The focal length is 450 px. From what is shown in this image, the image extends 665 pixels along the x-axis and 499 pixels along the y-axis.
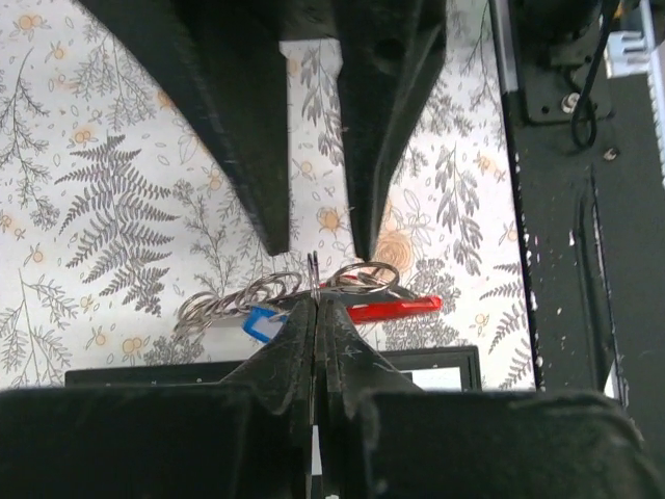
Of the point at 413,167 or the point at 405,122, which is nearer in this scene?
the point at 405,122

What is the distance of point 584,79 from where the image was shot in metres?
0.363

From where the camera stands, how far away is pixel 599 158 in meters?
0.367

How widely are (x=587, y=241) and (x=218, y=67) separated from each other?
34.4 centimetres

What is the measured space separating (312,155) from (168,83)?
10.30 inches

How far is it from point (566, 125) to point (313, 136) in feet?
0.692

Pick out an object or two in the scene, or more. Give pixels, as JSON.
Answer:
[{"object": "red key", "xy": [396, 308]}, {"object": "blue key", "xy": [259, 324]}]

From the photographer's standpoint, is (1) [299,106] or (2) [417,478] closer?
(2) [417,478]

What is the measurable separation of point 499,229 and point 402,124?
248 mm

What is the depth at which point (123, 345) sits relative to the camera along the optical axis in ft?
1.183

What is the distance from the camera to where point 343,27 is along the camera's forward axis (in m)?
0.098

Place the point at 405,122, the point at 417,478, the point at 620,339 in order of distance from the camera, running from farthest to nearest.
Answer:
the point at 620,339, the point at 405,122, the point at 417,478

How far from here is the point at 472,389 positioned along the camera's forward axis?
1.095 ft

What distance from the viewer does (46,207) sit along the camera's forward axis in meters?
0.373

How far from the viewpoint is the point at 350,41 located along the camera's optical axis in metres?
0.100

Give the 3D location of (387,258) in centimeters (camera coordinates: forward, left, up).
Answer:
(36.5, -4.4, -0.7)

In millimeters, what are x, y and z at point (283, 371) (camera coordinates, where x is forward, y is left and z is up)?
(84, 9, -23)

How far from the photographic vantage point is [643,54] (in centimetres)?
37.7
